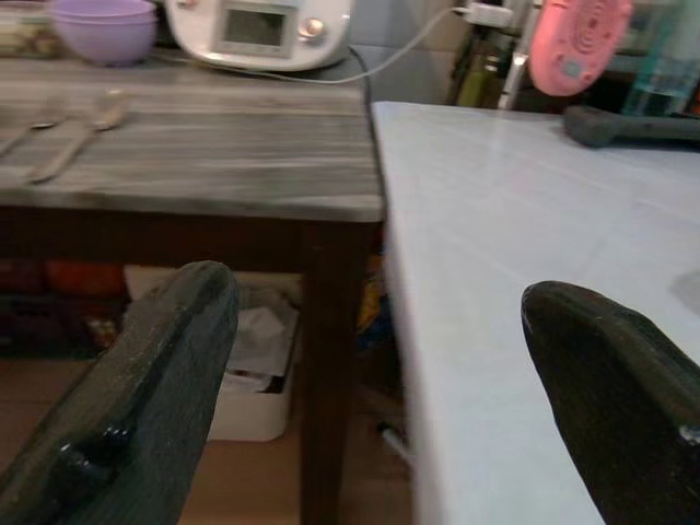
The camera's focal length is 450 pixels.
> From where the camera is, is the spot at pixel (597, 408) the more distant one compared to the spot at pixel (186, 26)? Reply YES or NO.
NO.
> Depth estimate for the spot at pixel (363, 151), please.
458 millimetres.
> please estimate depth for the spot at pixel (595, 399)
75 millimetres.
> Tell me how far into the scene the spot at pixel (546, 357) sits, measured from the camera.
92 millimetres.
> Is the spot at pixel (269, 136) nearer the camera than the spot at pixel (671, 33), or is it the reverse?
The spot at pixel (269, 136).
